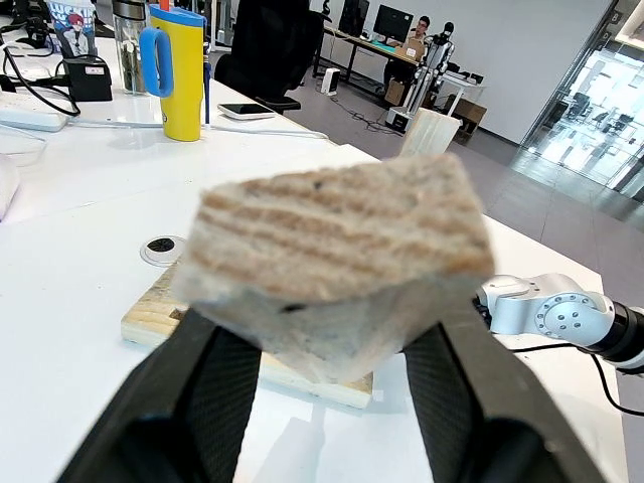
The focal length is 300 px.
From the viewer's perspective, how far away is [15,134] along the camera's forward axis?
49.0 cm

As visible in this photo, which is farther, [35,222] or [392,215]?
[35,222]

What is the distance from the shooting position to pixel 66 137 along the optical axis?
525mm

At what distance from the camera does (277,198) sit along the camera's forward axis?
0.208 ft

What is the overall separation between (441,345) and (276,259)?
0.040 metres

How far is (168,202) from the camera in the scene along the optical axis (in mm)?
459

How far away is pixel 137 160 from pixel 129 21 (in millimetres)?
359

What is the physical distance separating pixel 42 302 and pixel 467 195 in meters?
0.385

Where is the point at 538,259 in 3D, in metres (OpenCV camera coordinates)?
(0.442, -0.008, 0.642)

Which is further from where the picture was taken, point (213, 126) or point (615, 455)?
point (213, 126)

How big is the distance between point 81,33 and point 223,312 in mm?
993

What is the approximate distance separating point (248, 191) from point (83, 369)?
29.0 centimetres

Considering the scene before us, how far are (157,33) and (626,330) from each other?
73.0 centimetres

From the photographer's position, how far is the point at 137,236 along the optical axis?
15.35 inches

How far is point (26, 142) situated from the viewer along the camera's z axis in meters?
0.483

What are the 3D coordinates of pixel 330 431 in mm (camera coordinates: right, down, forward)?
(2, 151, 274)

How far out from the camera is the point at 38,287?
0.303 m

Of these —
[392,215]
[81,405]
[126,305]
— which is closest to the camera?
[392,215]

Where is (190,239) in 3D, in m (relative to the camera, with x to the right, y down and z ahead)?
(-0.029, -0.005, 0.063)

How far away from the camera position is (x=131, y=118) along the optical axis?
2.101 ft

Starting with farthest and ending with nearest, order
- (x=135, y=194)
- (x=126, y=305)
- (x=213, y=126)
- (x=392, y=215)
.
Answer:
(x=213, y=126), (x=135, y=194), (x=126, y=305), (x=392, y=215)

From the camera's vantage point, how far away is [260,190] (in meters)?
0.065

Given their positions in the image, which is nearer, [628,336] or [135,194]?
[628,336]
